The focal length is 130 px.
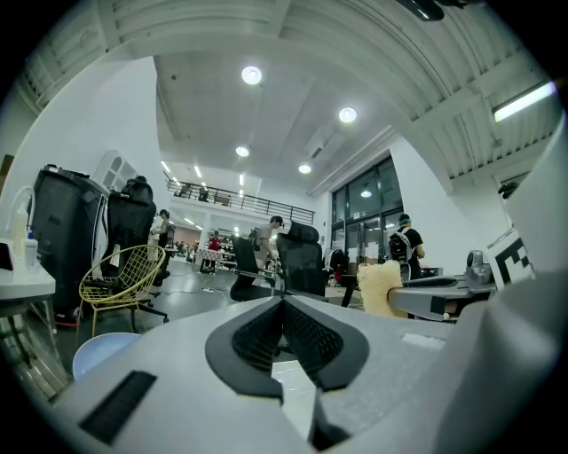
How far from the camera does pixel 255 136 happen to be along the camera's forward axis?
192.96 inches

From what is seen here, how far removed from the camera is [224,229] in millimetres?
6011

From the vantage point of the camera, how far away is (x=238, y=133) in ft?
15.64

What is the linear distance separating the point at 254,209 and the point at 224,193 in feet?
5.22

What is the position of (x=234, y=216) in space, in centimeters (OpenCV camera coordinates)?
(-208.8, -54.1, 559.6)

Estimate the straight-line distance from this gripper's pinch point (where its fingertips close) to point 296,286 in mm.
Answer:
894

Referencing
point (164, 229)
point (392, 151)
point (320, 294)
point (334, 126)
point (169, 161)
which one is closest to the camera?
point (320, 294)

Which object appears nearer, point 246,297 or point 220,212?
point 246,297

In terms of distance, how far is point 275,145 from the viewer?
208.29 inches

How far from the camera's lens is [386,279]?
146 millimetres

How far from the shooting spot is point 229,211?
5586 millimetres

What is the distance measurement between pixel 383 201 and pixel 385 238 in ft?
3.90

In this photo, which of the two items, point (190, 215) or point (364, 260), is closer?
point (364, 260)

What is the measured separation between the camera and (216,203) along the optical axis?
18.839ft

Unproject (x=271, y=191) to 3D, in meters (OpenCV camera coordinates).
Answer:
(-0.598, -1.911, 6.535)

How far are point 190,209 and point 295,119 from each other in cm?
555.6

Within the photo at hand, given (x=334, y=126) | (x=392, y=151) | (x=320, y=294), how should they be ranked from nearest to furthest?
(x=320, y=294) < (x=392, y=151) < (x=334, y=126)

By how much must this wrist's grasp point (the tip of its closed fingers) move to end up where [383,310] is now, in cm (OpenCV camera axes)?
(12.7, 5.6, 2.9)

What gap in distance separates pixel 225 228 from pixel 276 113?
206.53 inches

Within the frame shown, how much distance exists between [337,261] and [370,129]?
4.81 m

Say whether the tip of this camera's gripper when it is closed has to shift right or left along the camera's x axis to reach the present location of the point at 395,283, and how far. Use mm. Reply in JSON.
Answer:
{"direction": "right", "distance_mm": 142}

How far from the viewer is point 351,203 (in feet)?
16.71

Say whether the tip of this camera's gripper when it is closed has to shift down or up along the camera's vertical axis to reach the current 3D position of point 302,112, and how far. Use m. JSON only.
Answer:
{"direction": "up", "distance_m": 4.140}

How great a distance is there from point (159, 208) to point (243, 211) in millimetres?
3233

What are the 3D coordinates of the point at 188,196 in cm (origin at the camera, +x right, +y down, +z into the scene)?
(-439.1, -153.5, 541.0)

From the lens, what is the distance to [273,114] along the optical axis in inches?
158.67

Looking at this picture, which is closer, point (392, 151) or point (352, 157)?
point (392, 151)
